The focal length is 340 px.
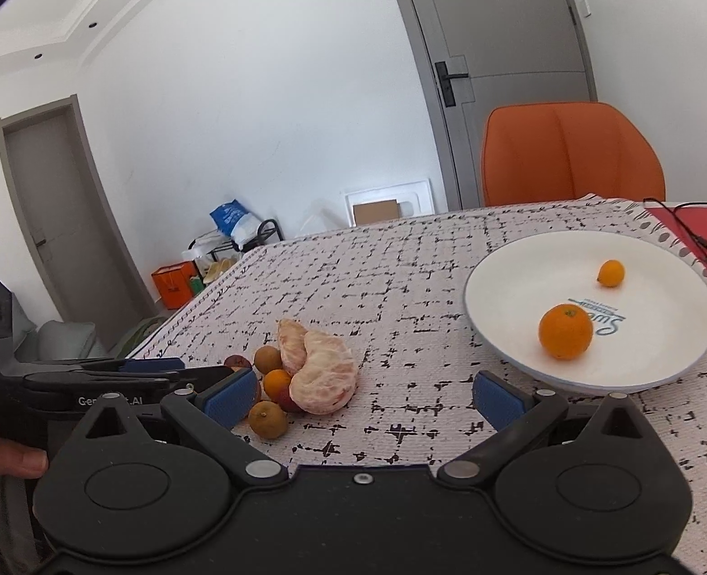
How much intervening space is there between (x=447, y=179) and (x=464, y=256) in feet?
4.534

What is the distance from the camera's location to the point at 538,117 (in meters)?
0.628

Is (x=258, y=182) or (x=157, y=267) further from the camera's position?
(x=157, y=267)

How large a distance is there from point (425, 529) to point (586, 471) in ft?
0.112

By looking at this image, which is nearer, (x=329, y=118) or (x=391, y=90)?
(x=391, y=90)

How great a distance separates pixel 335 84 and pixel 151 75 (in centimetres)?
137.0

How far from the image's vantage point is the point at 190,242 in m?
2.261

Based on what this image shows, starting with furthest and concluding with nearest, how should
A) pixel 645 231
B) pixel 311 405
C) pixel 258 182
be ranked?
1. pixel 258 182
2. pixel 645 231
3. pixel 311 405

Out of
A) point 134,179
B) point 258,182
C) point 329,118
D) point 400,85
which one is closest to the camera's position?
point 400,85

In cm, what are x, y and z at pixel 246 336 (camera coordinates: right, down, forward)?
(-11.2, 5.1, 34.1)

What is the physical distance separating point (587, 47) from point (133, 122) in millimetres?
2868

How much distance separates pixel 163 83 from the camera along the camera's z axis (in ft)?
5.532

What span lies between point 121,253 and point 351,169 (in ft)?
6.394

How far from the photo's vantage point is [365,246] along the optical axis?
0.482 metres

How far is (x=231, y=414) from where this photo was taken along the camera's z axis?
10.7 centimetres

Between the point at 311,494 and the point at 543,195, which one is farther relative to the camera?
the point at 543,195

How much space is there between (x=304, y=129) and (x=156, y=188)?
126.0cm

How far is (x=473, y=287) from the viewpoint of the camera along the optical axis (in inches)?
9.73

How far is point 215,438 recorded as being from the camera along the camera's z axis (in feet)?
0.214

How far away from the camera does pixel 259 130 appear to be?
1.740 meters

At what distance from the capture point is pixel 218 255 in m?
2.051

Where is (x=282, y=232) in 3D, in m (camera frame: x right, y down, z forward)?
(-0.438, -0.334, 2.024)

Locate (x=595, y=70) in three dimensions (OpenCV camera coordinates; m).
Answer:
(1.136, -1.037, 1.037)
